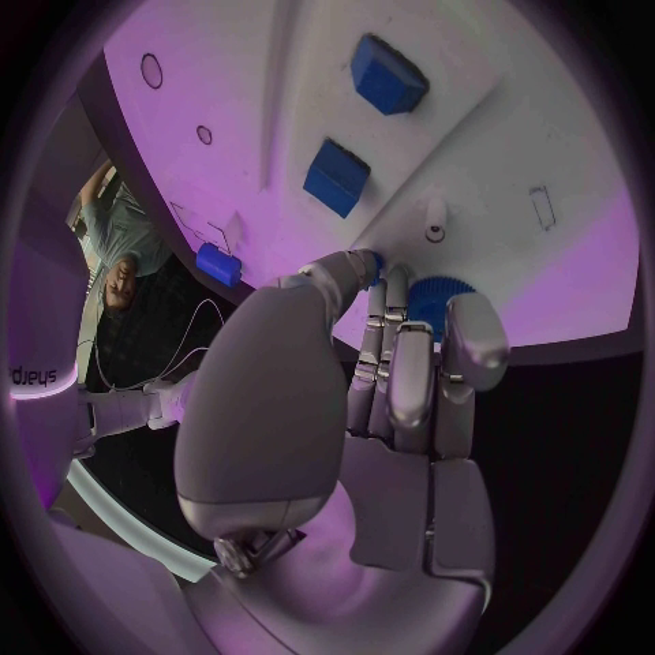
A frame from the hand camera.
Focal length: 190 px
- Please tell me the depth of the spot at pixel (x=366, y=175) as seen from the camera. Give it in mm.
- 65mm
- Depth reading at the spot at pixel (x=472, y=234) (mm)?
- 74mm
- In three-dimensional space, how far apart are the spot at pixel (x=472, y=234) and the spot at pixel (x=366, y=175) (mm)?
- 60mm
- The spot at pixel (x=380, y=231) and the spot at pixel (x=415, y=285): which of them is farther from the lens?
- the spot at pixel (x=415, y=285)
- If I'm looking through this camera, how far away is the spot at pixel (x=430, y=292) (mm)?
- 118mm
- Determine the distance from the spot at pixel (x=380, y=231) to the spot at pixel (x=360, y=229). Give it in mm.
- 17mm
- Let me know the depth of the spot at pixel (x=336, y=231). Give it in mm.
- 107mm
- is the spot at pixel (x=360, y=229) closer than 220mm to the camera
- yes
